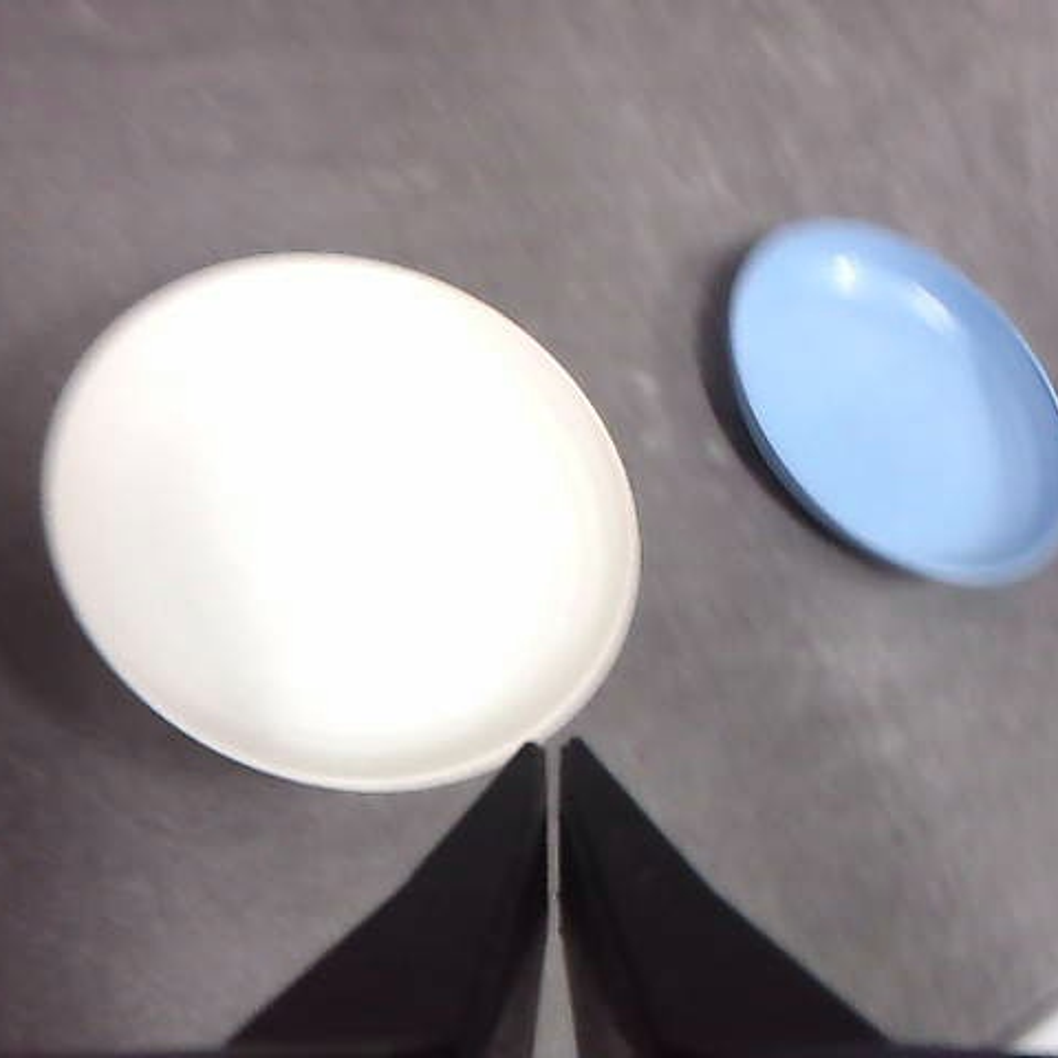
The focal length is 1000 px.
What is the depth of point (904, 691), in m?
0.434
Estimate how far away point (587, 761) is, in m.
0.112
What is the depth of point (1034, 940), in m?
0.405
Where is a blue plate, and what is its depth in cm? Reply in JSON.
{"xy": [902, 400], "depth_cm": 51.3}
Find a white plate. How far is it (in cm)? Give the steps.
Pixel: (338, 519)
Opposite edges: (67, 386), (613, 659)
Size in the image = √((613 - 67)² + (659 - 386)²) = 610 px
Actual size ≈ 20.2 cm
Depth = focal length × actual size / size in the image = 1000 × 20.2 / 610 = 33.1 cm
